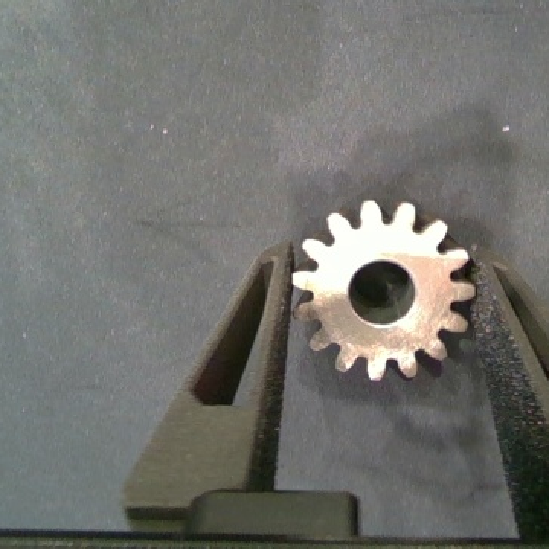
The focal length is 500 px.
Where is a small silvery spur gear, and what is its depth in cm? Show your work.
Position in the image: (394, 317)
Opposite edges: (312, 294), (473, 286)
Apparent span = √((473 − 312)² + (294 − 286)²) = 161 px
Real span ≈ 3.9 cm
Distance from the camera = focal length × real span ÷ apparent span = 500 × 3.9 ÷ 161 = 12.1 cm
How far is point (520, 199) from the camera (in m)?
0.130
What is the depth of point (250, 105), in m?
0.129
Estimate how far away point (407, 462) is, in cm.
14.7
